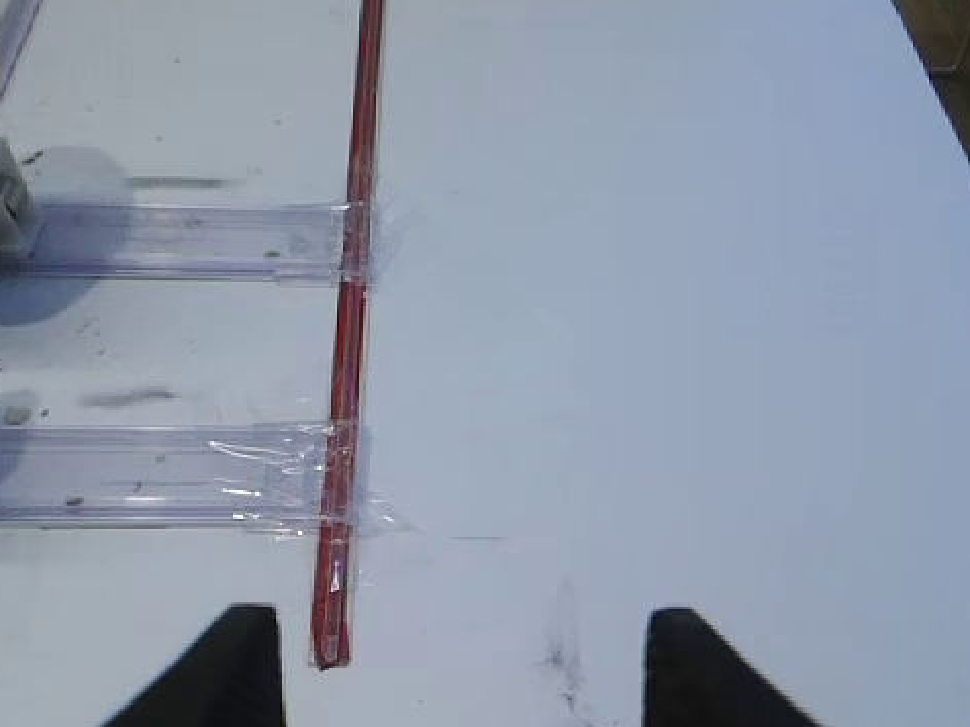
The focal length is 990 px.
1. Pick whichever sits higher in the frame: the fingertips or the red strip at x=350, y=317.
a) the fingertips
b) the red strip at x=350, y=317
b
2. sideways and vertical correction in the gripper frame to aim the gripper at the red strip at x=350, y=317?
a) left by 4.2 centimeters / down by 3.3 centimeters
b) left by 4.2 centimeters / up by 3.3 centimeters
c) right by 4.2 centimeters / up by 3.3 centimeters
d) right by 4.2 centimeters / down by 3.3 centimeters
a
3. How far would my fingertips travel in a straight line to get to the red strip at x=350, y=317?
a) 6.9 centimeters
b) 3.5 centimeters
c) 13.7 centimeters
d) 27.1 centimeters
d
